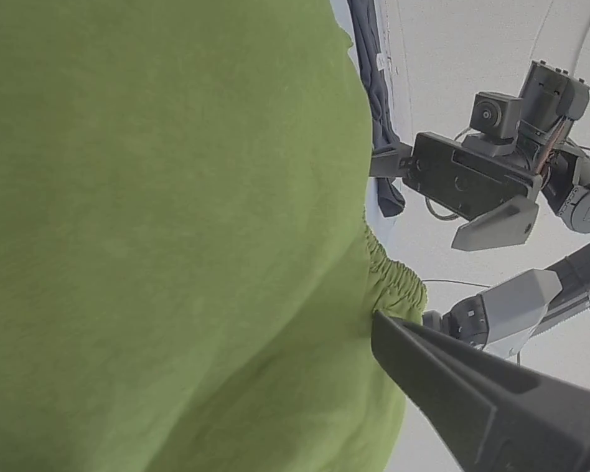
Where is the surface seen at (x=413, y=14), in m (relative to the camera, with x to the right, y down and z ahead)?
(0.330, -0.538, 0.691)

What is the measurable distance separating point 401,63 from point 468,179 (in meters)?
0.679

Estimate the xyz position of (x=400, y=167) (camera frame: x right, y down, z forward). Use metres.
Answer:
(0.085, -0.051, 0.252)

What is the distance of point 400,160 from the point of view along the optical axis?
251 mm

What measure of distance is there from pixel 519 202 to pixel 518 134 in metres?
0.081

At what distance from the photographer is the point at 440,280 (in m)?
0.891

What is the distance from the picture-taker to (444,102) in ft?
2.475

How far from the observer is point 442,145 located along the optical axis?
237 mm

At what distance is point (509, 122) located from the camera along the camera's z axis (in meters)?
0.210

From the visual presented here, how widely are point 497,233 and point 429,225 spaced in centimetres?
73.8

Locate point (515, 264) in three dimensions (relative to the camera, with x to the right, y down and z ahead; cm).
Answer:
(58.7, 9.9, 81.4)

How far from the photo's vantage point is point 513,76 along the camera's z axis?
669 mm

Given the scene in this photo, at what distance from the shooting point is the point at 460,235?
170mm

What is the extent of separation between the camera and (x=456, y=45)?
68.8 centimetres

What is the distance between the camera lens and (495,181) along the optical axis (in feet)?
0.672
